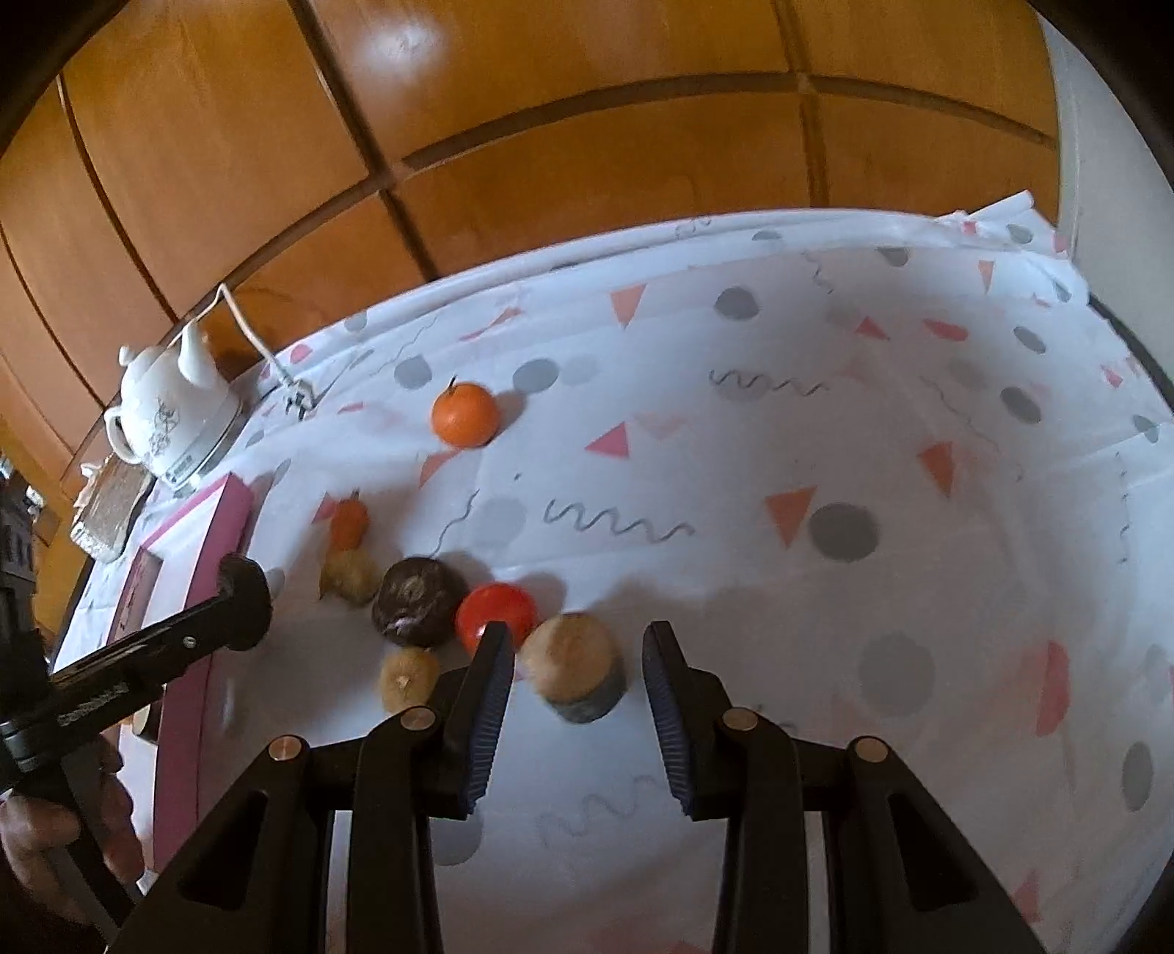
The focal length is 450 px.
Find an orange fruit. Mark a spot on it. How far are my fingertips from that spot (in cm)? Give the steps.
Where the fingertips would meet: pixel (580, 635), depth ≈ 12.9 cm
Orange fruit: pixel (467, 419), depth ≈ 23.8 cm
Forward = object depth - fingertip depth = 23.8 - 12.9 = 10.9 cm
Right of the fingertips ≈ -6.1 cm
Down from the fingertips ≈ -8.6 cm
Distance = √(forward² + right² + down²) = √(10.9² + (-6.1)² + (-8.6)²) = 15.2 cm
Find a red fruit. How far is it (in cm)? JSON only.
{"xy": [507, 604], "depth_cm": 15.9}
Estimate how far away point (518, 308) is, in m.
0.35
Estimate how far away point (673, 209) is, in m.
0.34
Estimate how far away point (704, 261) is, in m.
0.32
